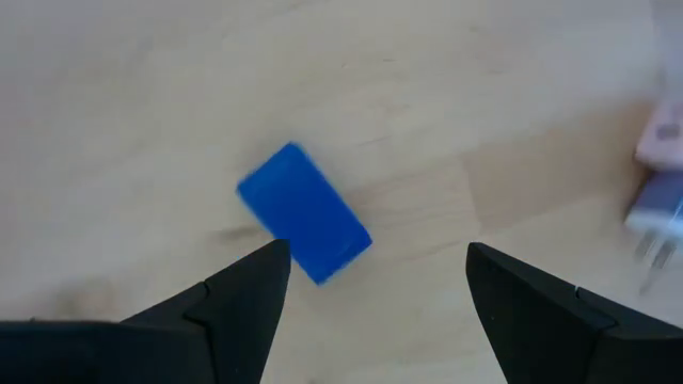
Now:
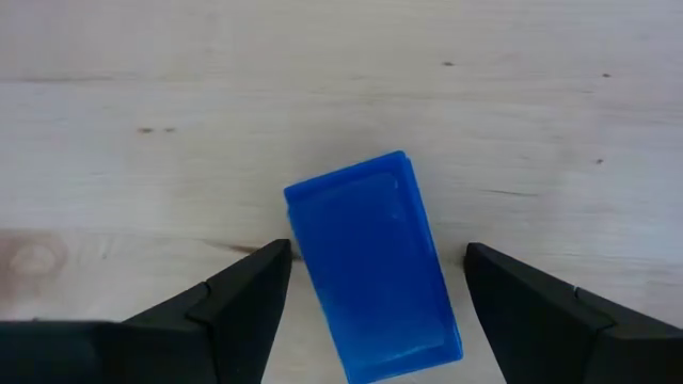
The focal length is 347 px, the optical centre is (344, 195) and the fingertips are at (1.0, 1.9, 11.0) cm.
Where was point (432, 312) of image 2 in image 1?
[349, 226]
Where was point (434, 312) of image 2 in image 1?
[350, 225]
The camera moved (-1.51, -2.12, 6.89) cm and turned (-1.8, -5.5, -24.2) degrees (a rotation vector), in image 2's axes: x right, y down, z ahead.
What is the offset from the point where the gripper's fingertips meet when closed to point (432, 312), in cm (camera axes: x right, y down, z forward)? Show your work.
In image 1: (349, 226)
Lens distortion: small
Without the rotation = (349, 226) rotated by (1.8, 5.5, 24.2) degrees = (370, 222)
Shift in y = 222 - 312 = -90 px
Pixels from centre = 222 - 195 = 27 px
Depth = (focal length × move down - pixels from centre × move ahead) / shift = (347 × (-2.12) - 27 × 6.89) / (-90) = (-735.64 - 186.03) / (-90) = -921.67 / (-90) = 10.2 cm
Right of the camera = (x - centre x) × depth / focal length = (432 - 344) × 10.2 / 347 = 2.6 cm
Down from the camera = (y - centre y) × depth / focal length = (312 - 195) × 10.2 / 347 = 3.4 cm
Offset = (right, down, depth) - fingertips = (2.6, 3.4, 10.2) - (1.0, 1.9, 11.0) = (1.6, 1.5, -0.8) cm
Between the fingers? maybe
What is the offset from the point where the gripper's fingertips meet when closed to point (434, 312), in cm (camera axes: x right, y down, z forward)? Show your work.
In image 1: (350, 225)
Lens distortion: small
Without the rotation = (350, 225) rotated by (1.8, 5.5, 24.2) degrees = (372, 221)
Shift in y = 221 - 312 = -91 px
Pixels from centre = 221 - 195 = 26 px
Depth = (focal length × move down - pixels from centre × move ahead) / shift = (347 × (-2.12) - 26 × 6.89) / (-91) = (-735.64 - 179.14) / (-91) = -914.78 / (-91) = 10.1 cm
Right of the camera = (x - centre x) × depth / focal length = (434 - 344) × 10.1 / 347 = 2.6 cm
Down from the camera = (y - centre y) × depth / focal length = (312 - 195) × 10.1 / 347 = 3.4 cm
Offset = (right, down, depth) - fingertips = (2.6, 3.4, 10.1) - (1.0, 1.9, 11.0) = (1.6, 1.5, -0.9) cm
Between the fingers? maybe
